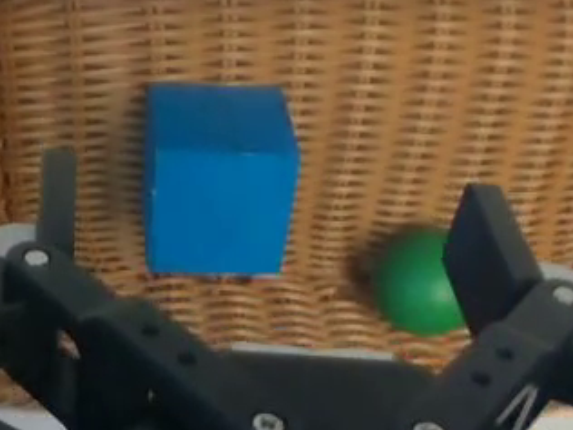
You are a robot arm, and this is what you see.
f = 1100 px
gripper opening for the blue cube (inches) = 1.9
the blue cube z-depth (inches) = 14.5
